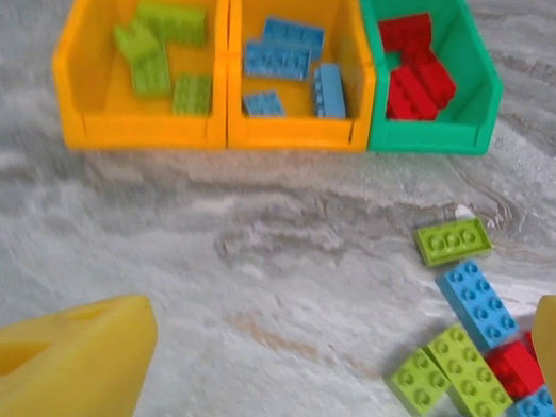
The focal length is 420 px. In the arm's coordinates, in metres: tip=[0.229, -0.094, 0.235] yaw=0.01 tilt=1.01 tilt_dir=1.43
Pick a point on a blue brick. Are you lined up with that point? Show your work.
Blue brick: at (480, 303)
Going straight down, the gripper lands at: (269, 385)
Offset right in the picture ≈ 0.161 m
Offset up in the picture ≈ 0.058 m
Picture right, in the arm's axes = (cos(yaw), sin(yaw)) = (cos(0.01), sin(0.01)) = (1.000, 0.010)
Picture up, in the arm's axes = (-sin(yaw), cos(yaw)) = (-0.010, 1.000)
Move = offset right × picture right + offset up × picture up = 0.161 × (1.000, 0.010) + 0.058 × (-0.010, 1.000) = (0.160, 0.060) m
New position = tip + move = (0.229, -0.094) + (0.160, 0.060) = (0.389, -0.034) m
Distance to move = √(0.160² + 0.060²) = 0.171 m
Lined up (within 0.02 m)? 0.171 ≥ 0.02, so no
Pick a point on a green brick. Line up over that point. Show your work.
Green brick: at (452, 239)
Going straight down, the gripper lands at: (269, 385)
Offset right in the picture ≈ 0.149 m
Offset up in the picture ≈ 0.116 m
Picture right, in the arm's axes = (cos(yaw), sin(yaw)) = (cos(0.01), sin(0.01)) = (1.000, 0.010)
Picture up, in the arm's axes = (-sin(yaw), cos(yaw)) = (-0.010, 1.000)
Move = offset right × picture right + offset up × picture up = 0.149 × (1.000, 0.010) + 0.116 × (-0.010, 1.000) = (0.148, 0.117) m
New position = tip + move = (0.229, -0.094) + (0.148, 0.117) = (0.377, 0.023) m
Distance to move = √(0.148² + 0.117²) = 0.189 m
Already lined up (within 0.02 m)? 0.189 ≥ 0.02, so no
